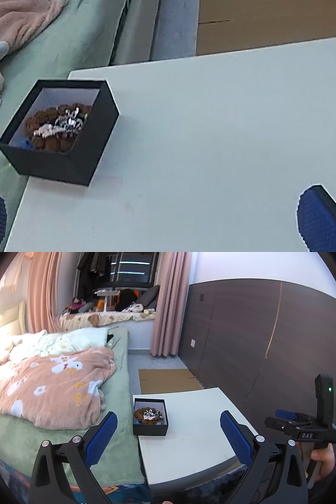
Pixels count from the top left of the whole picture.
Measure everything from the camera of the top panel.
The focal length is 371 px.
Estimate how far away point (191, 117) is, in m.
0.459
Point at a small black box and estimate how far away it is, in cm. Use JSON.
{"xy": [55, 171], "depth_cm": 41.2}
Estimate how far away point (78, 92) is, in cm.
48.3
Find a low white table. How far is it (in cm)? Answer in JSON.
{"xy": [211, 213], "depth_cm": 35.1}
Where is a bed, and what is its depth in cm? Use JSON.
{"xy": [96, 8], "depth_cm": 79.0}
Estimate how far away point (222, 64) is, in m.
0.518
